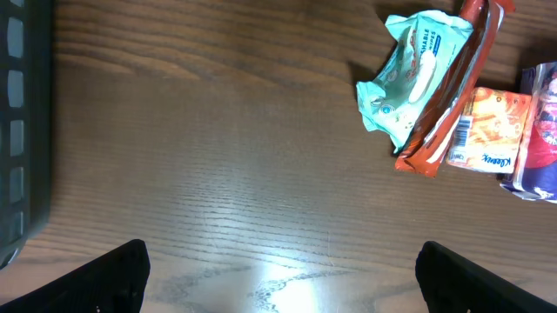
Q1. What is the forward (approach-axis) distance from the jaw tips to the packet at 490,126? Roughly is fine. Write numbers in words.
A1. Seventeen centimetres.

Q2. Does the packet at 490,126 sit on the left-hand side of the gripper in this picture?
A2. No.

